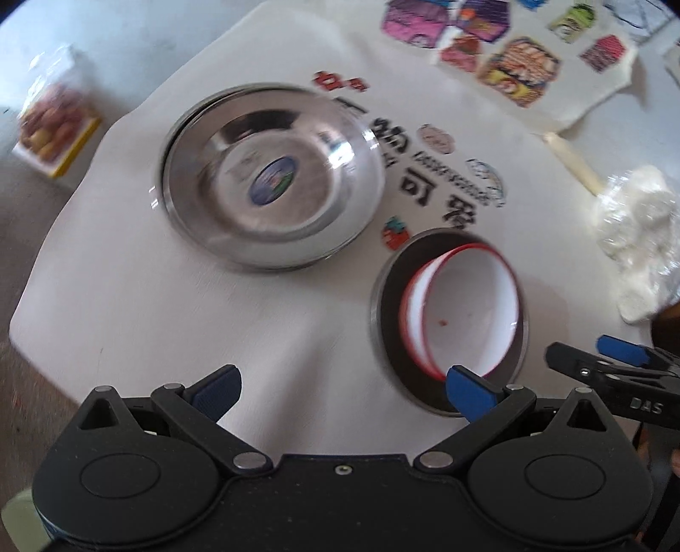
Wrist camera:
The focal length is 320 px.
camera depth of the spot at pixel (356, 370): 224 mm
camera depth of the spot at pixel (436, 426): 230 mm
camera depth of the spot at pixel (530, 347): 269 mm
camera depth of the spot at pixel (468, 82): 324 mm
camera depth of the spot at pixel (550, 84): 268 mm
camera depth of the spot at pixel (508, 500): 42 mm
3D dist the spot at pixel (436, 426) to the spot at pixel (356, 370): 83 mm
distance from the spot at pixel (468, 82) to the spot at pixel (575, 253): 259 mm
